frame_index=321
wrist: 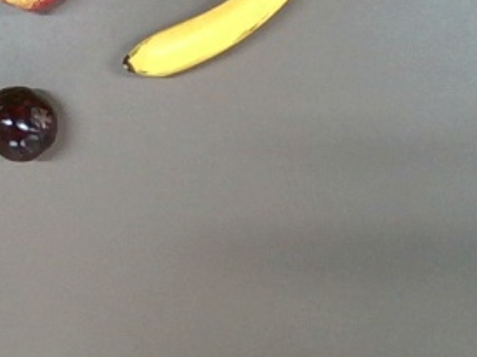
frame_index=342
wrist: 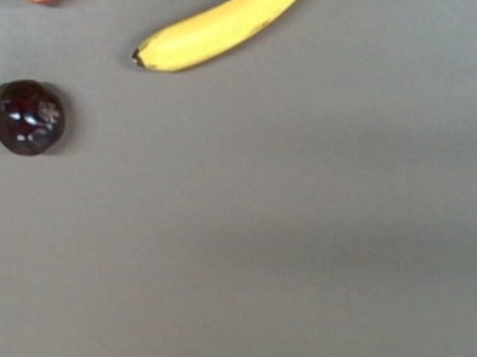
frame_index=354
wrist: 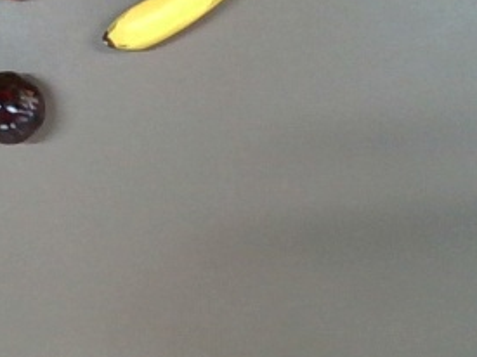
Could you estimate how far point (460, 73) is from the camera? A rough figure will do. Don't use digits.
Twenty-four inches
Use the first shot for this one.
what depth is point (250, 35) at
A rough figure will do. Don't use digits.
Twenty-two inches
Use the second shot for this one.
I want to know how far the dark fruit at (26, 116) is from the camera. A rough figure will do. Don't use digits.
Twenty inches
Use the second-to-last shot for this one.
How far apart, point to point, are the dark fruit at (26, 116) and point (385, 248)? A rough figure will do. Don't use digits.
Thirteen inches
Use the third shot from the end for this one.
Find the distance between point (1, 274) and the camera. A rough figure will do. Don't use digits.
Twenty-three inches
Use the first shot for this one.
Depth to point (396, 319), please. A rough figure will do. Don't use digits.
Twenty-five inches
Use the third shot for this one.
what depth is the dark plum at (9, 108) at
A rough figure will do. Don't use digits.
Twenty-one inches
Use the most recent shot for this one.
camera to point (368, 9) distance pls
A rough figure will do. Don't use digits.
Twenty-three inches
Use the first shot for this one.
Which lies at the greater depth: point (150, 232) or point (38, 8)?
Point (150, 232)
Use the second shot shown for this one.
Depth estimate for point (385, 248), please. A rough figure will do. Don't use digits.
Twenty-four inches
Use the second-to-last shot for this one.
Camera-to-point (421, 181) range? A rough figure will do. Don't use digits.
Twenty-four inches
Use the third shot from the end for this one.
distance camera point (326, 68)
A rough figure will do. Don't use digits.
Twenty-three inches
